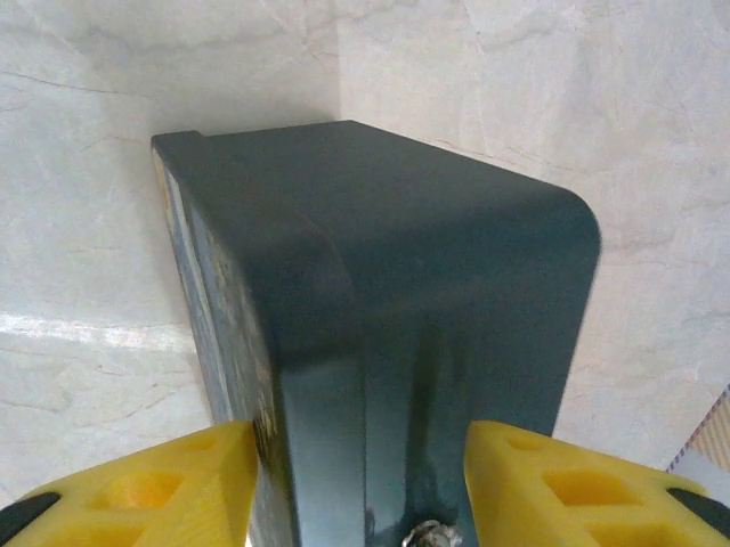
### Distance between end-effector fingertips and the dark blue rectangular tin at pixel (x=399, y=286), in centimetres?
3.9 cm

